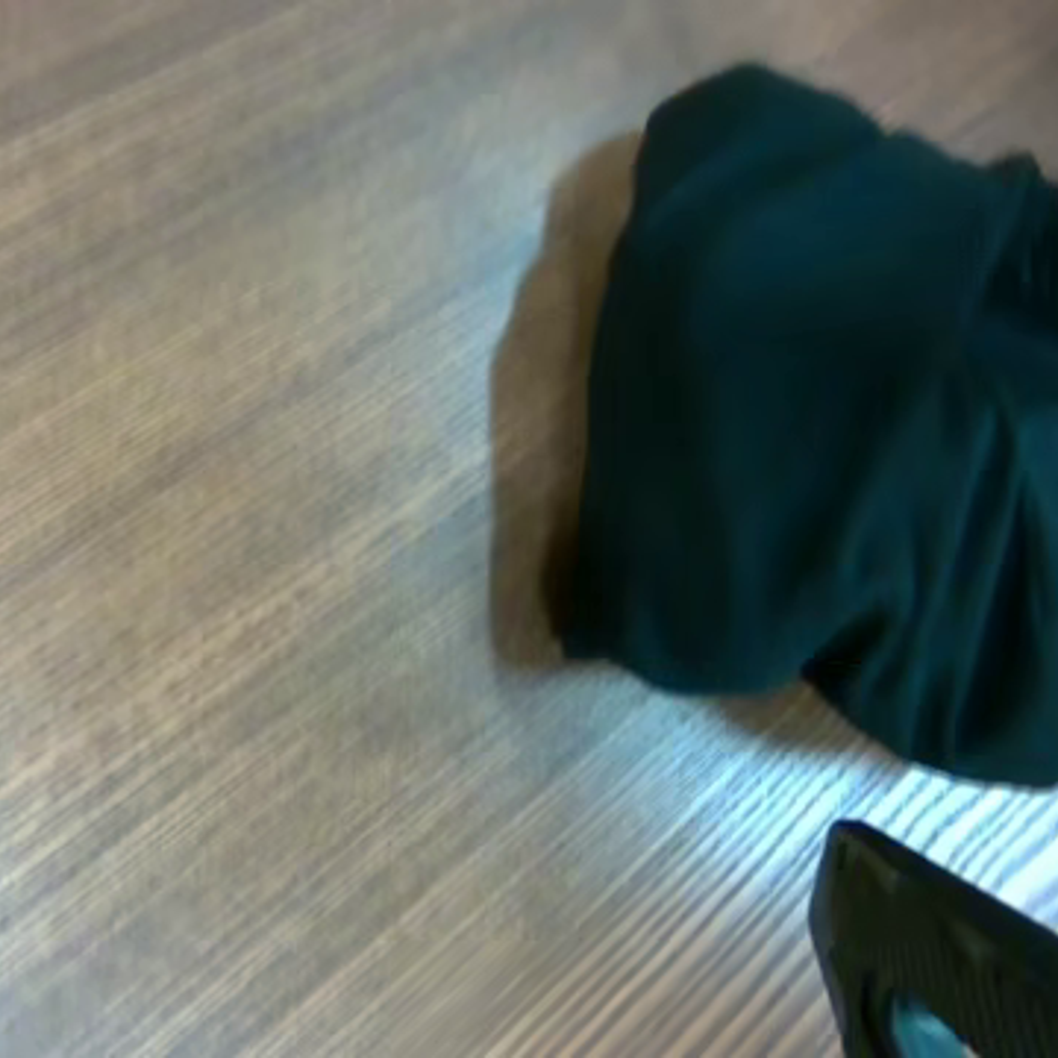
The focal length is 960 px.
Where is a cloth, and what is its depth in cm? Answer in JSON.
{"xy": [856, 533], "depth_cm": 25.8}
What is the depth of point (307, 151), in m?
0.279
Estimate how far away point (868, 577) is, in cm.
26.0
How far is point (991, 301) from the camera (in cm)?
27.5
